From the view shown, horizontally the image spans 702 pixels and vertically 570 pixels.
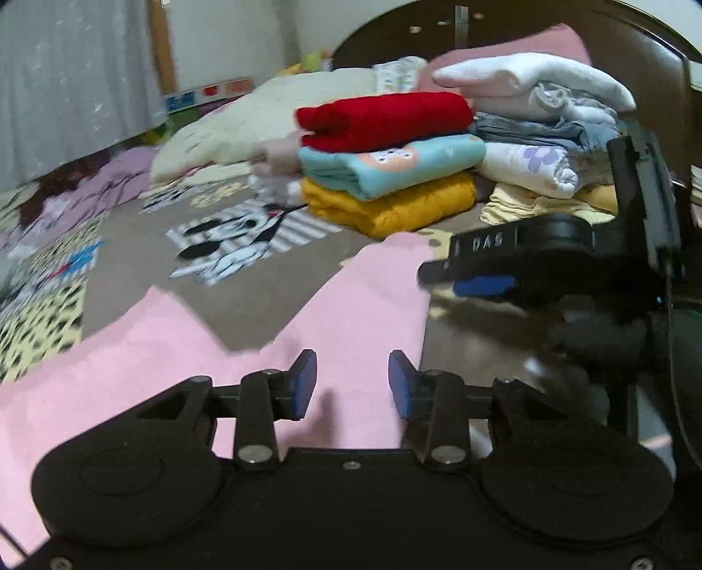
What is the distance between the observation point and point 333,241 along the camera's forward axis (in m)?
0.400

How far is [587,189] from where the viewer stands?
313 millimetres

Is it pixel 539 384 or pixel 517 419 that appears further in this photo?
pixel 539 384

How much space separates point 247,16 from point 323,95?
1224 mm

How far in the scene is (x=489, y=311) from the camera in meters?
0.246

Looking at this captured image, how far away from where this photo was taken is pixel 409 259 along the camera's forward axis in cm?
29.9

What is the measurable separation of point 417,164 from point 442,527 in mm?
350

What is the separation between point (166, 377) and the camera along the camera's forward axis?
219 millimetres

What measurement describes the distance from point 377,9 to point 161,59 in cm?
113.1

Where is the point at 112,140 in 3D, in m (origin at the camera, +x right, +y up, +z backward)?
(-1.191, 0.702, -1.176)

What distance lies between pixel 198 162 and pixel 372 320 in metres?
0.966

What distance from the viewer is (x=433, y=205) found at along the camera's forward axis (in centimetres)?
38.2

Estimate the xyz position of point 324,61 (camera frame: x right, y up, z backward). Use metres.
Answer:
(-0.138, 1.085, -1.342)

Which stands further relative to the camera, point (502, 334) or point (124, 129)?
point (124, 129)

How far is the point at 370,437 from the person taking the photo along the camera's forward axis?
0.544 ft

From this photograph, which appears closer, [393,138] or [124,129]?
[393,138]

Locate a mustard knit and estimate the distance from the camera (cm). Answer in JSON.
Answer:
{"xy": [391, 206], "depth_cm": 36.3}

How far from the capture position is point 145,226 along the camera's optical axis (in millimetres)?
637
